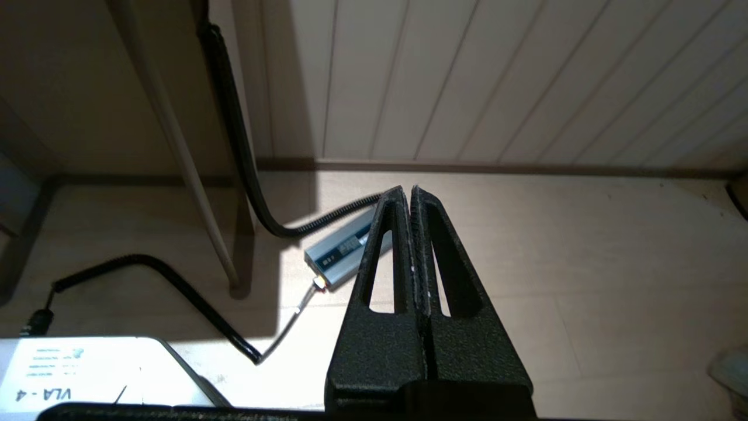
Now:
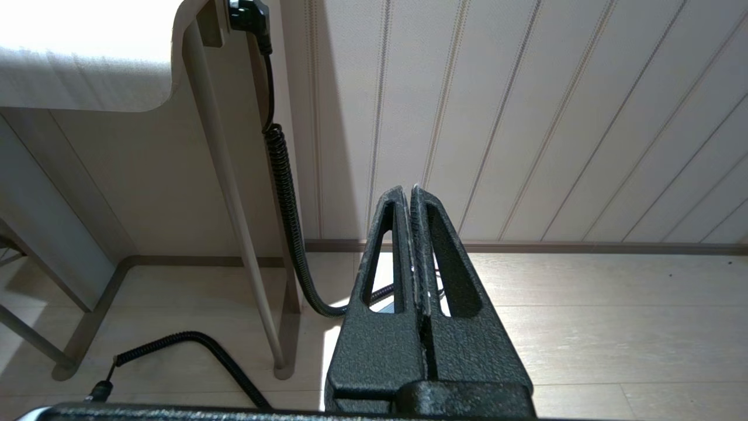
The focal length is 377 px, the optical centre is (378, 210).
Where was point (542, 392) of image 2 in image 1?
hidden
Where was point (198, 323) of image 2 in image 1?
[145, 244]
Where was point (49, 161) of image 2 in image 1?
out of view
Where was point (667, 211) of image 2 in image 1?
[617, 136]
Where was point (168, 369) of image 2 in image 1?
[116, 293]
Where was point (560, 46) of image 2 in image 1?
out of view
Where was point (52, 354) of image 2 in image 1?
out of view
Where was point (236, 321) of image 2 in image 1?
[186, 243]
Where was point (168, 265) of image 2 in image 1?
[103, 185]
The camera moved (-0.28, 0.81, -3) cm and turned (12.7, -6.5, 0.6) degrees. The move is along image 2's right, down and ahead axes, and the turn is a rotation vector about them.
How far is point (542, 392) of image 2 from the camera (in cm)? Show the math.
Same point in image 1: hidden, so can't triangulate
Depth ≈ 84.5 cm
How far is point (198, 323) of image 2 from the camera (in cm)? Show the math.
Same point in image 1: (145, 244)
Lens distortion: small
Without the rotation = (145, 244) rotated by (-12.7, 6.5, -0.6) degrees = (193, 329)
Disparity in y = 329 − 323 = 6 px, too small to triangulate
Depth ≈ 88.7 cm
